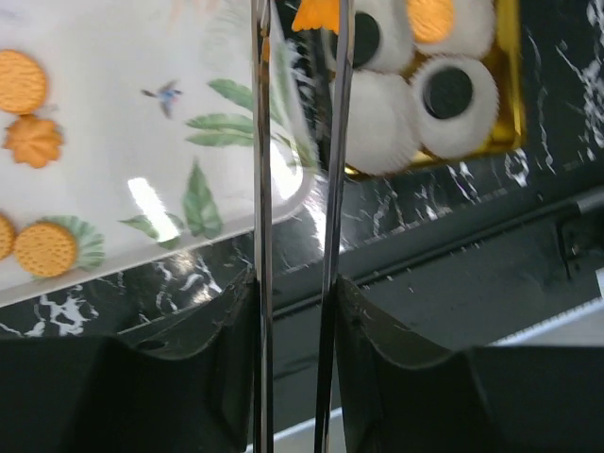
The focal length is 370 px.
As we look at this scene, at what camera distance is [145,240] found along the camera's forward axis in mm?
333

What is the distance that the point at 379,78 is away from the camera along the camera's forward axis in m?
0.323

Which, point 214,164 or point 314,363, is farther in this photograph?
point 314,363

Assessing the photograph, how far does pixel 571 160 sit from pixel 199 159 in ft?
1.261

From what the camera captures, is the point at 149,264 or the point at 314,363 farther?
the point at 314,363

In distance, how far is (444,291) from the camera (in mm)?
390

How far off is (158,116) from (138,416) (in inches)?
12.64

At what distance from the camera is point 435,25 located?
1.072 feet

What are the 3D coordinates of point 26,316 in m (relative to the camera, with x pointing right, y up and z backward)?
(-0.255, -0.080, -0.335)

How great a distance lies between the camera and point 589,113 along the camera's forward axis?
383 millimetres

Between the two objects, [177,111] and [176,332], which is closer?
[176,332]

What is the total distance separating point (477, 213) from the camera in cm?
39.2

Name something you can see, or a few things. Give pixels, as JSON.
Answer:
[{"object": "orange cookie", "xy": [318, 14]}]

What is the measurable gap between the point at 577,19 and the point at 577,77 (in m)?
0.055

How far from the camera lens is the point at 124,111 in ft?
1.019

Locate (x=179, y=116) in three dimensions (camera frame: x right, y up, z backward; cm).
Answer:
(-10.7, 9.9, -31.9)

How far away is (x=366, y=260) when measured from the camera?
37.8 centimetres
